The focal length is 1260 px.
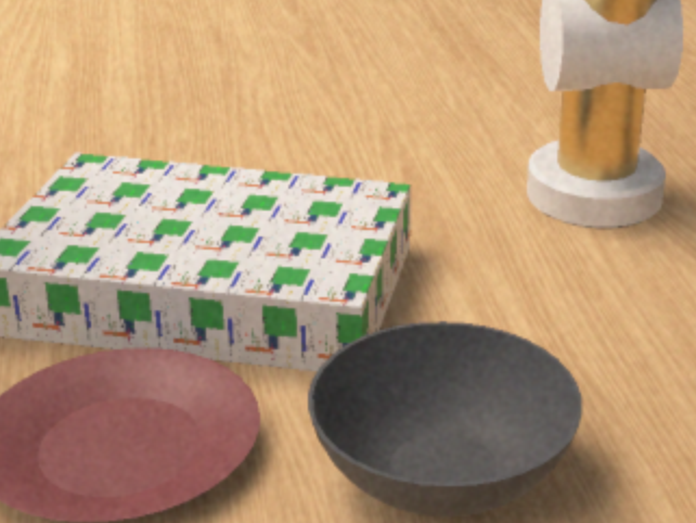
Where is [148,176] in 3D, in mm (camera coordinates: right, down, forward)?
(-159, -68, 1029)

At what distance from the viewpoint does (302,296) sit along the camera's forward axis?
86.8 centimetres

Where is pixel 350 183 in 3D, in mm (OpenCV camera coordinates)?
(2, -63, 1016)

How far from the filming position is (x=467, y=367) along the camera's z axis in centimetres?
83.7

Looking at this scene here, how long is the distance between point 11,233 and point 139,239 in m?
0.094

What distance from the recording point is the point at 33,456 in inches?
31.84

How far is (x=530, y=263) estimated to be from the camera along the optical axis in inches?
40.03

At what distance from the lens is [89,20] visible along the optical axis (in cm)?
152.5

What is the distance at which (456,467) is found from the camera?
79.1 centimetres

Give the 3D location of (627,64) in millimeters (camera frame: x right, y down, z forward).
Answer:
(227, -160, 1004)

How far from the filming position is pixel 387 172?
1165 millimetres

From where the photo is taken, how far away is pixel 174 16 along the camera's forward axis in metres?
1.539

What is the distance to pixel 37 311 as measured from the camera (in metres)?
0.917
